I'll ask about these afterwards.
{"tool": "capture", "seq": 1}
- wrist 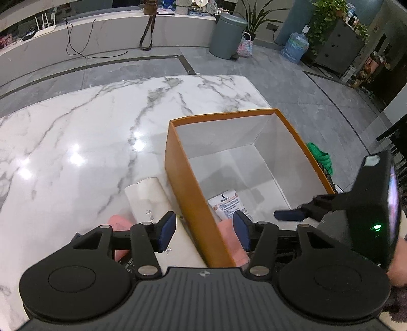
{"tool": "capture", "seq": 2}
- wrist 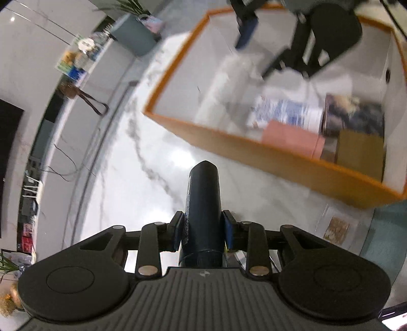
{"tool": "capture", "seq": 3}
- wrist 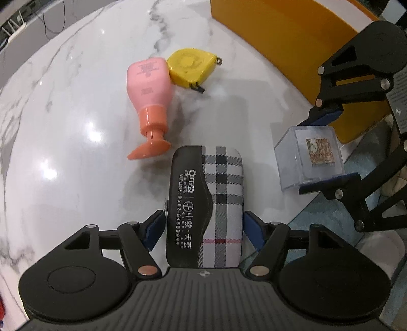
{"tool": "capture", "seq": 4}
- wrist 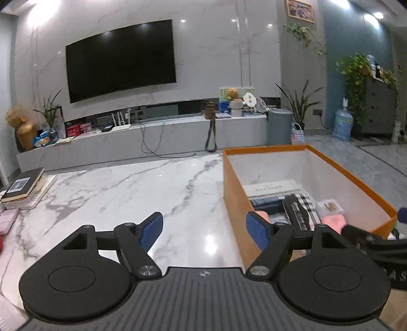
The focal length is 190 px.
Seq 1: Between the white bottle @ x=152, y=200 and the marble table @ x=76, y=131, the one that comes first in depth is the white bottle.
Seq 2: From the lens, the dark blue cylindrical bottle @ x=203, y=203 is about 13 cm away.
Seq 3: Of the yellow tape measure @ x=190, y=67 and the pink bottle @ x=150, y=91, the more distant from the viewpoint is the yellow tape measure.
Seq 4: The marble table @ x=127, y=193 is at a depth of 45 cm.
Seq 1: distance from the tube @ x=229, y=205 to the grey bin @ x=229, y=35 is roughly 151 cm
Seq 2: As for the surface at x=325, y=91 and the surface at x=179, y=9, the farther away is the surface at x=179, y=9.
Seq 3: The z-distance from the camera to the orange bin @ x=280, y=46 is 15 cm.
